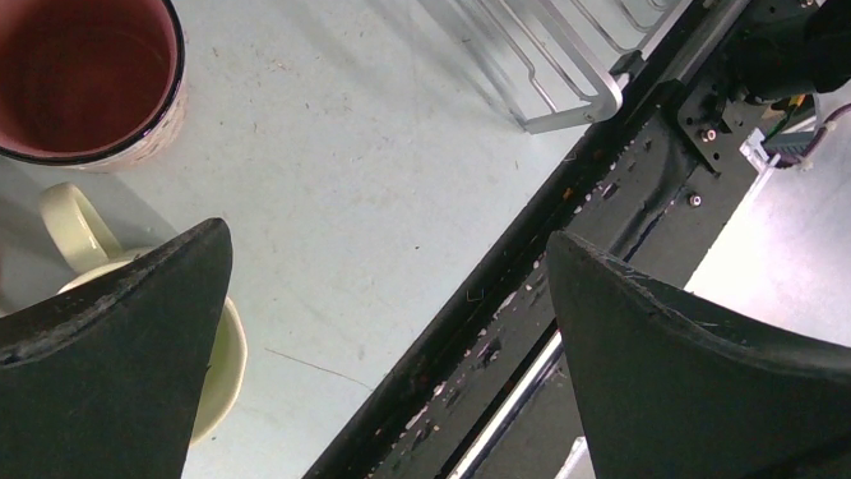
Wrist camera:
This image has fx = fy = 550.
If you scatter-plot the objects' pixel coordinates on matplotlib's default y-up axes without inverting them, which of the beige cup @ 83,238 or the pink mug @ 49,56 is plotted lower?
the pink mug
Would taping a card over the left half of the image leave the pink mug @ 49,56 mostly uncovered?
no
